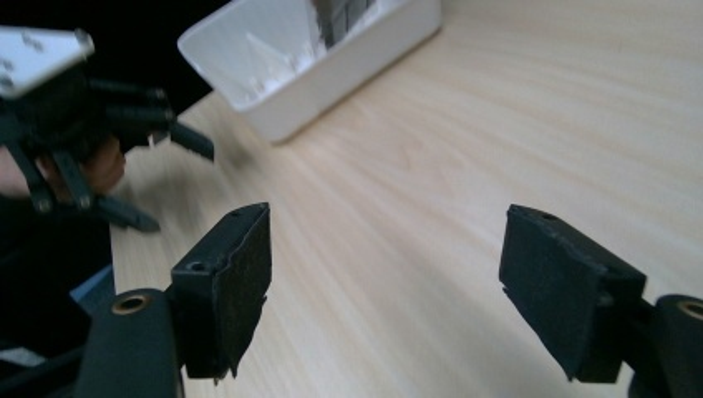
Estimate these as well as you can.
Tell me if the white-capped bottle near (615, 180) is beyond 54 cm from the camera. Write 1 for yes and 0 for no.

I can't see the white-capped bottle here.

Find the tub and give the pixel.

(332, 75)

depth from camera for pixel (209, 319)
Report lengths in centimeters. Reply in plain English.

About 6.7 cm.

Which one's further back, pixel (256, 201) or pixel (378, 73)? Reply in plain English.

That's pixel (378, 73).

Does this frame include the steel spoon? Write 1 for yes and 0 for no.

0

